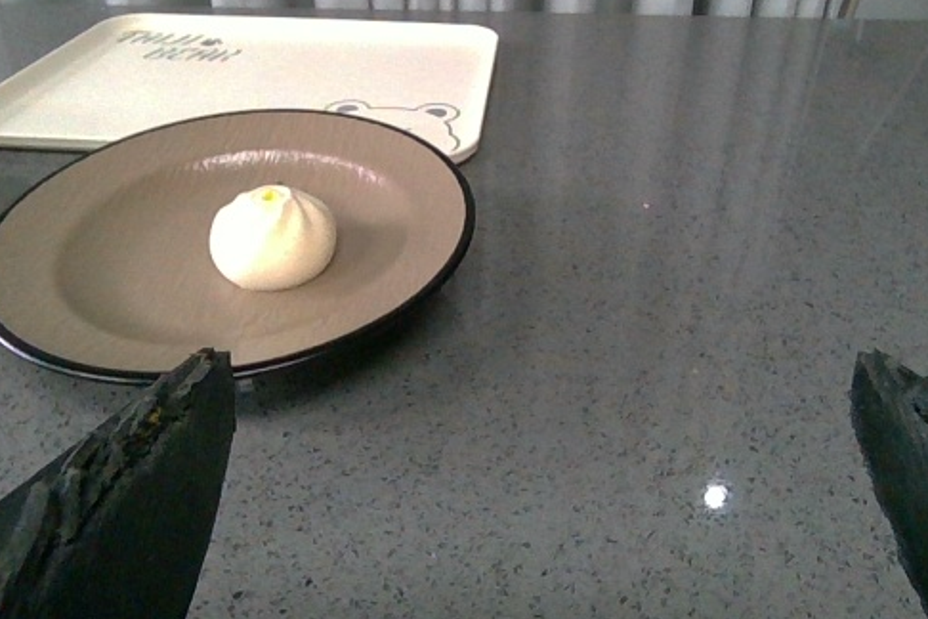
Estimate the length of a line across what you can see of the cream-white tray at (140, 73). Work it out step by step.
Real size ≈ 37.3 cm
Opposite edges: (7, 78), (487, 92)
Size in the image = sqrt((487 - 7)^2 + (92 - 78)^2) = 480 px
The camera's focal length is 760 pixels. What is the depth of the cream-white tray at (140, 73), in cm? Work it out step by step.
Depth = focal length * real size / size in the image = 760 * 37.3 / 480 = 59.1 cm
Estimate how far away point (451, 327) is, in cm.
35.8
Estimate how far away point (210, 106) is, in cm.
57.4
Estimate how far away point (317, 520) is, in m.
0.266
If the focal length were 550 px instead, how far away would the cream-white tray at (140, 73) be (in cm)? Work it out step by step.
Depth = focal length * real size / size in the image = 550 * 37.3 / 480 = 42.7 cm
